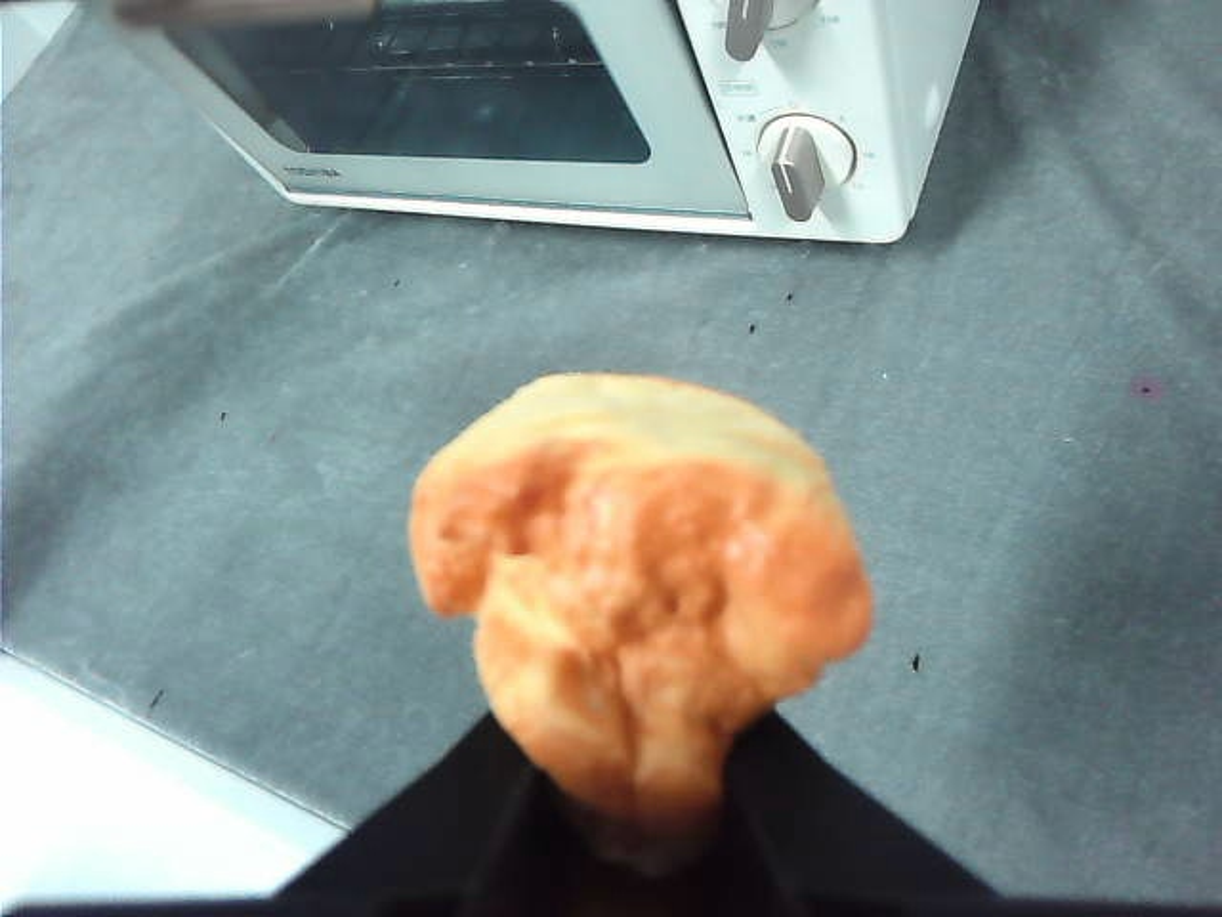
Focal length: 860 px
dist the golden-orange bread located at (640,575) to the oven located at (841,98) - 10.3 inches
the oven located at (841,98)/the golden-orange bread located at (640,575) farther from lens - The oven
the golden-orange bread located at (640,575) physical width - 1.8 inches
